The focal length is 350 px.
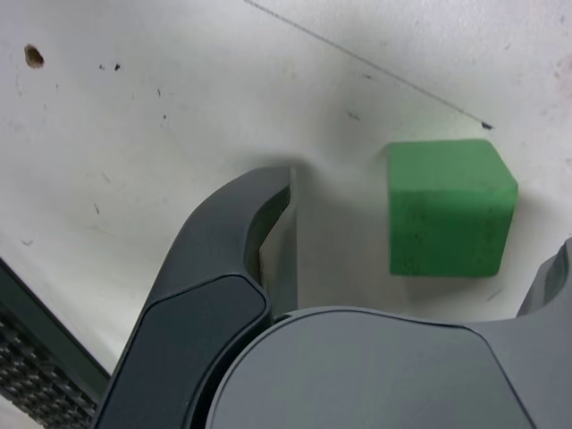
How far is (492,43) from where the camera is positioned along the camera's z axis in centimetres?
11.9

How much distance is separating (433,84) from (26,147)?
20.2 centimetres

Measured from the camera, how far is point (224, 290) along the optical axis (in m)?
0.073

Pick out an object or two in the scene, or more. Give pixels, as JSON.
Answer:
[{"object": "green cube", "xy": [449, 208]}]

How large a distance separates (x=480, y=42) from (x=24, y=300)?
0.312 m

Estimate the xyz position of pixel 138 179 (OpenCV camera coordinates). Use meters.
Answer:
(-0.076, -0.019, 0.183)

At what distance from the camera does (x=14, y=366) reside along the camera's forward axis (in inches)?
10.87

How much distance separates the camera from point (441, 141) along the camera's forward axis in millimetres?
134

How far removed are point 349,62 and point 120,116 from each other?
0.355 ft

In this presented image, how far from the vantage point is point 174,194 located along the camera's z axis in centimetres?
18.5

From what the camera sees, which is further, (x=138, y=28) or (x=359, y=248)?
(x=359, y=248)

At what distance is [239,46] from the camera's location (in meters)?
0.137

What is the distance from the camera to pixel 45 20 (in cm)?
14.5

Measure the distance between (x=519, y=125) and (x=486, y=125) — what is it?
0.44 inches

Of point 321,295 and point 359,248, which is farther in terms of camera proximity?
point 321,295

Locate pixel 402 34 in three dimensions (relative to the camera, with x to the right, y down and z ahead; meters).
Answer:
(0.043, -0.064, 0.123)

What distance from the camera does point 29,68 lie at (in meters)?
0.159

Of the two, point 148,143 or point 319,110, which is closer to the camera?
point 319,110
